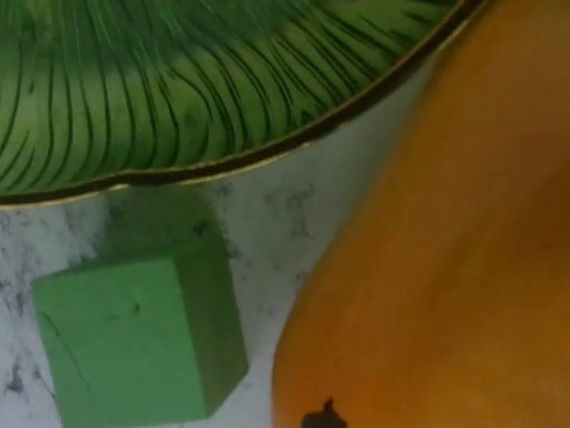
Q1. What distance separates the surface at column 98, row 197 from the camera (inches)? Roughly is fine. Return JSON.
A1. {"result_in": 8}

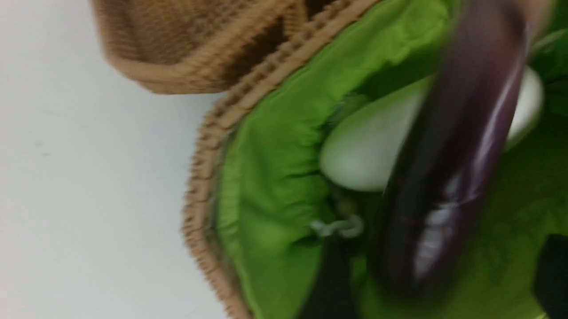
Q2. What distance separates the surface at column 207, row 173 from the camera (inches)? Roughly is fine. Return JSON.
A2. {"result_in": 7}

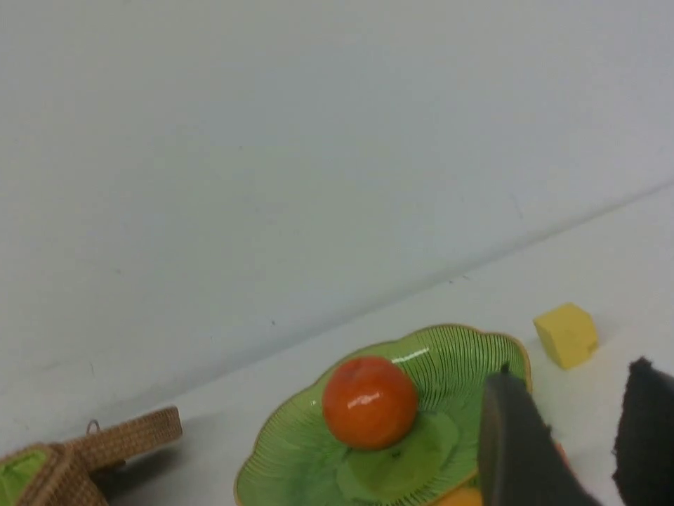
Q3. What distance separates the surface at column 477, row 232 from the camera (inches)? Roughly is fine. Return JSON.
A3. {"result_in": 31}

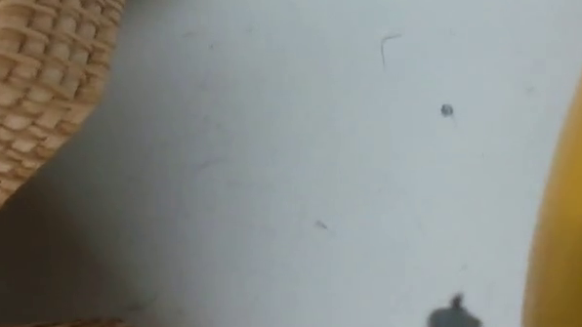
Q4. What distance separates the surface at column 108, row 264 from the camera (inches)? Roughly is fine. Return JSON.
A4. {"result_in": 12}

